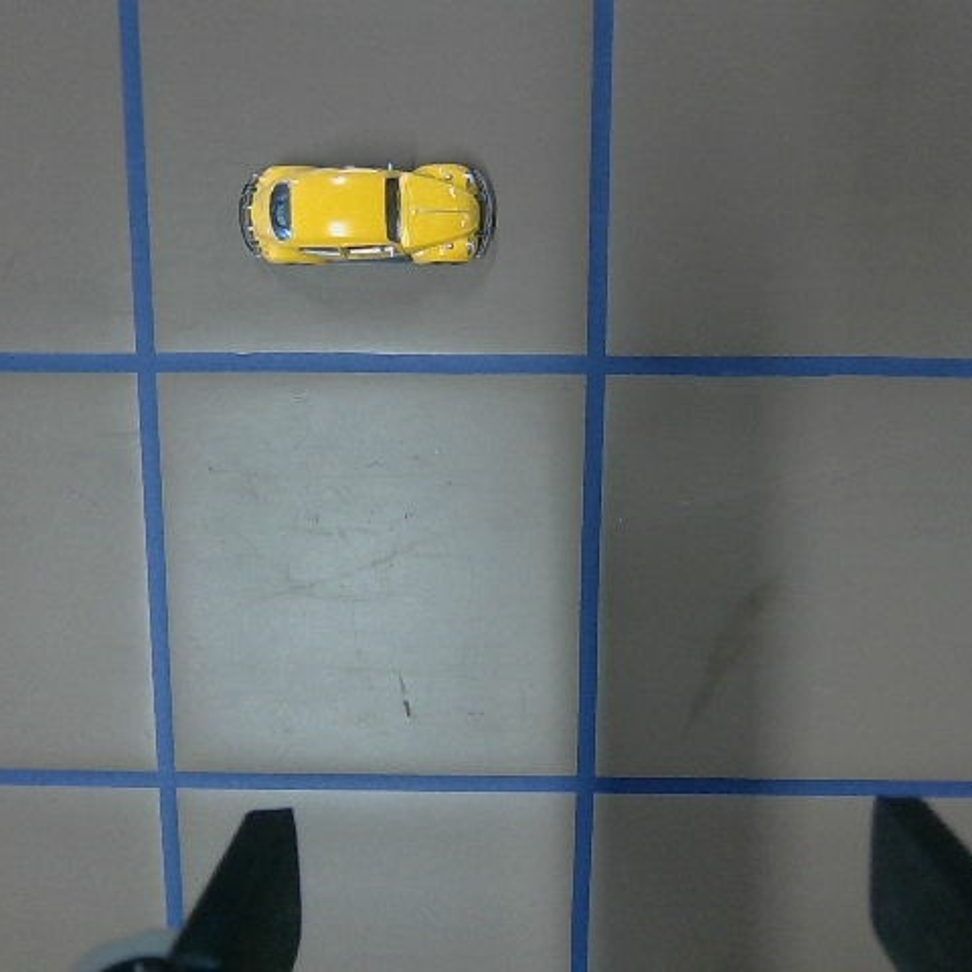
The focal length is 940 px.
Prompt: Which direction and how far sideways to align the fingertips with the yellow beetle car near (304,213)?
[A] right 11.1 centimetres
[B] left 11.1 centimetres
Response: [B]

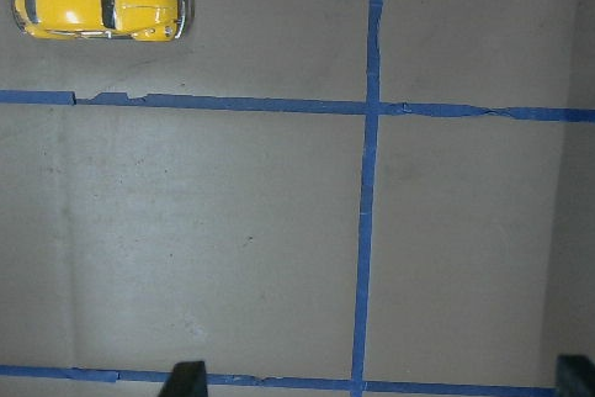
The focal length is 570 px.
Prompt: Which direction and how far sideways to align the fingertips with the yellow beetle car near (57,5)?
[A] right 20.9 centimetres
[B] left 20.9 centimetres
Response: [B]

